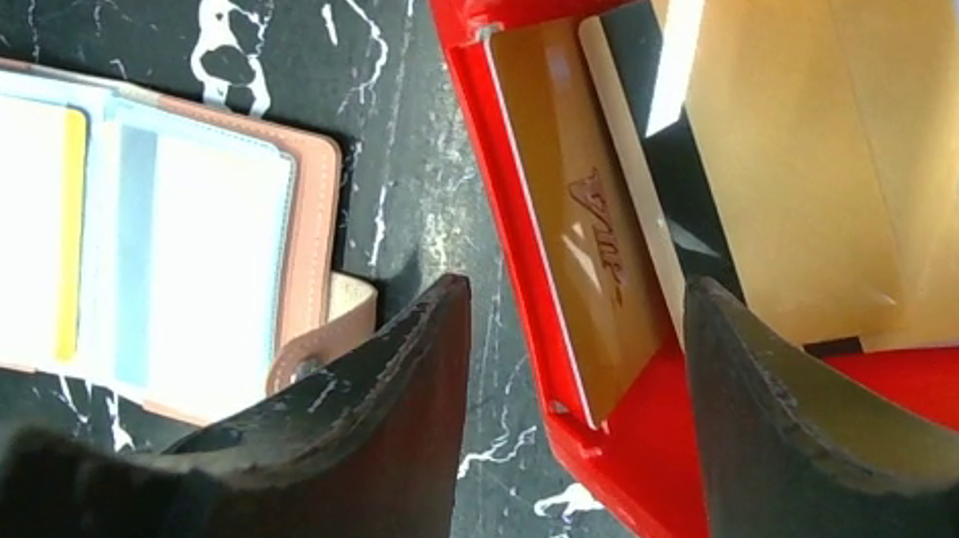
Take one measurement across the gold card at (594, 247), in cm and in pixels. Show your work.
Real span ≈ 8.6 cm
Edges: (535, 28), (631, 384)
Span in pixels = √((631 − 535)² + (384 − 28)²) = 369 px
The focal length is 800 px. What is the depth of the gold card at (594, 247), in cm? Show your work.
Depth = focal length × real span ÷ span in pixels = 800 × 8.6 ÷ 369 = 18.6 cm
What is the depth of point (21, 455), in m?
0.04
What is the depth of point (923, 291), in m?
0.17
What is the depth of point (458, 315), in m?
0.13
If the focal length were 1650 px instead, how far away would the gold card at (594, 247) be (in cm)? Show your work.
Depth = focal length × real span ÷ span in pixels = 1650 × 8.6 ÷ 369 = 38.5 cm
